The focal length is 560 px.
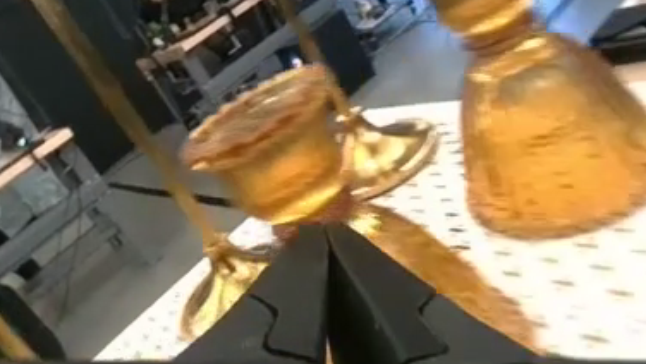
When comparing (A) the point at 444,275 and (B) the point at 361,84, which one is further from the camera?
(B) the point at 361,84

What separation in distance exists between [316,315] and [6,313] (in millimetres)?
2574

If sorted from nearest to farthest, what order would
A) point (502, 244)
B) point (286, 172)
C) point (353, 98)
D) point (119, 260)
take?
point (286, 172) < point (502, 244) < point (119, 260) < point (353, 98)

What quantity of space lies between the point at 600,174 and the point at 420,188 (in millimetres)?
91

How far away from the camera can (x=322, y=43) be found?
333.6 centimetres

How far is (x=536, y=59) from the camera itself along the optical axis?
18.3cm

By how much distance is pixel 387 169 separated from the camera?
0.27 meters

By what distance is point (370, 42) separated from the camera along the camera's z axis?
381.4cm

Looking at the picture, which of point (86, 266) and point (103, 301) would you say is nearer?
point (103, 301)

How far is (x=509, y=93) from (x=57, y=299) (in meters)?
3.21

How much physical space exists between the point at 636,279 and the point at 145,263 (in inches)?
113.39

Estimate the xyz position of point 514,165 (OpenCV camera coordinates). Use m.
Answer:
(0.062, -0.006, 0.187)

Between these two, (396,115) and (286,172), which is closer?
(286,172)

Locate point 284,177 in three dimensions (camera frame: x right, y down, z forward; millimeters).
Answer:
(-9, -1, 130)

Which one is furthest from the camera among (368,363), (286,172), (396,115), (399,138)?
(396,115)

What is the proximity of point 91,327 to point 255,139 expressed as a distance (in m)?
2.69

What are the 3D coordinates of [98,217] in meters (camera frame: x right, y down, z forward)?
(-1.192, 0.188, 2.877)

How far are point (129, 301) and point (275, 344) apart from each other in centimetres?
268.4

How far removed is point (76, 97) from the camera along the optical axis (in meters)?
3.94

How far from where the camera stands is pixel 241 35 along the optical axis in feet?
10.85

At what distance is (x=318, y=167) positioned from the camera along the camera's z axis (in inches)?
5.16

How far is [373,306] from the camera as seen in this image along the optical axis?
0.07m

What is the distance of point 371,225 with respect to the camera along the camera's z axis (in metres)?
0.14
